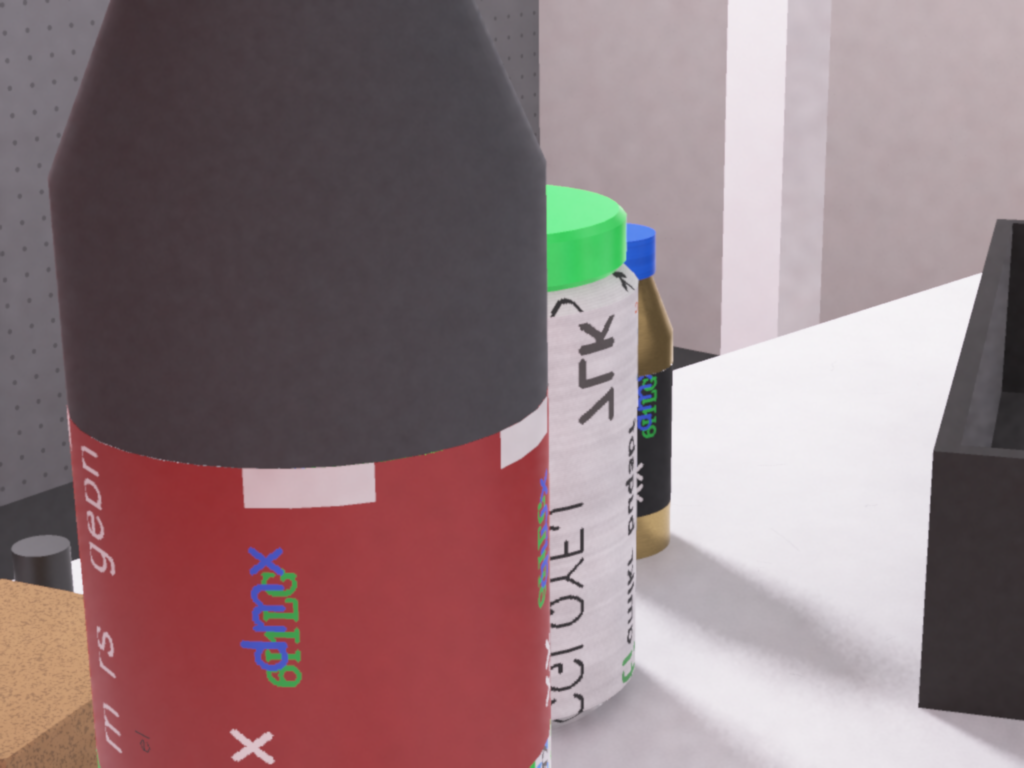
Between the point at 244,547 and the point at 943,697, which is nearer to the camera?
the point at 244,547

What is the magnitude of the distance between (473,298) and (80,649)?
0.919ft

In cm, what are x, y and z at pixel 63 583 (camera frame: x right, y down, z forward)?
(-14.0, 6.2, 57.8)

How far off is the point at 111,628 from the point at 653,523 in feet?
1.149

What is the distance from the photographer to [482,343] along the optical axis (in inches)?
10.57

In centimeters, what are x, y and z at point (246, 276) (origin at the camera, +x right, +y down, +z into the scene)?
(-3.6, -1.5, 25.3)

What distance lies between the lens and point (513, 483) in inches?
11.05

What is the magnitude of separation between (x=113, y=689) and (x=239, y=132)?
92 mm

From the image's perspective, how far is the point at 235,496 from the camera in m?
0.263

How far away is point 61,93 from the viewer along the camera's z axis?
3266 mm

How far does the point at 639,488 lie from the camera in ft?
1.997

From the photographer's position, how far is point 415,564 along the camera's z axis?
270 millimetres

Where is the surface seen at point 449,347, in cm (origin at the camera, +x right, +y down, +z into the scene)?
(-0.9, -0.5, 26.4)

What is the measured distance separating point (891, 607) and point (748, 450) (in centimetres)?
15.1

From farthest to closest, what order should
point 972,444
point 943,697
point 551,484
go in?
point 972,444 > point 943,697 > point 551,484

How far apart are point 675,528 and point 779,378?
7.28 inches

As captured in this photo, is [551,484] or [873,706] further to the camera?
[873,706]

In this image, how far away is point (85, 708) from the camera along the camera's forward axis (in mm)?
475

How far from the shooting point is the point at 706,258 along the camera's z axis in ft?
13.589

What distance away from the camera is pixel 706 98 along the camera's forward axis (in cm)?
404.2

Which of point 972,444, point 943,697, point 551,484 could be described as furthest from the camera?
point 972,444

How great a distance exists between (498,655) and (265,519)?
4.5cm
